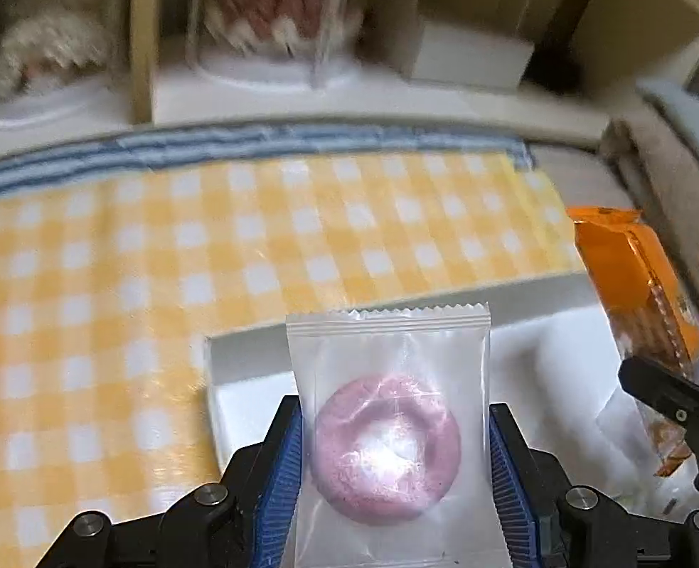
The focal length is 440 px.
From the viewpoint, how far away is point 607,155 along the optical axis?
20.12 inches

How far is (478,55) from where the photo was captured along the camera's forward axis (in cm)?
45.2

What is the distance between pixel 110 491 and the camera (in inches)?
6.88

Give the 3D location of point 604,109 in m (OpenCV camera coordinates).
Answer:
(0.402, -0.289, 0.604)

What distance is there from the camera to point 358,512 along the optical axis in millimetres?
103

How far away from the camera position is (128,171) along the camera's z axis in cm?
27.7

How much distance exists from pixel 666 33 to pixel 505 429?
697mm

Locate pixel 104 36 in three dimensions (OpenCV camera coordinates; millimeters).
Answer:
(-210, -206, 294)

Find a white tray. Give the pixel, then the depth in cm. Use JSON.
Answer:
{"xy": [245, 372], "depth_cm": 22.1}

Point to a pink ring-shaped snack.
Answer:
[387,461]

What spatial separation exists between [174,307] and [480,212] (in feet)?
0.758

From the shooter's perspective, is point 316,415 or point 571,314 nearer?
point 316,415

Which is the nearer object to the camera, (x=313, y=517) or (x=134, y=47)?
(x=313, y=517)

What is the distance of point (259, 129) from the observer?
33.8 cm

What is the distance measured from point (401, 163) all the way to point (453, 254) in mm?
85

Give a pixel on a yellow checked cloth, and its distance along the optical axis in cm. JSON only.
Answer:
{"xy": [181, 265], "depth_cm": 25.0}

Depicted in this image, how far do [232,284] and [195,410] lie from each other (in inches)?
3.00

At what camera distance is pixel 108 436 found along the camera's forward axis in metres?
0.189

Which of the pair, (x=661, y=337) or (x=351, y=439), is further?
(x=661, y=337)

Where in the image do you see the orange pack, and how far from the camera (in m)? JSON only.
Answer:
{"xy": [636, 301], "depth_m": 0.169}

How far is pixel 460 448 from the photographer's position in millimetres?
105
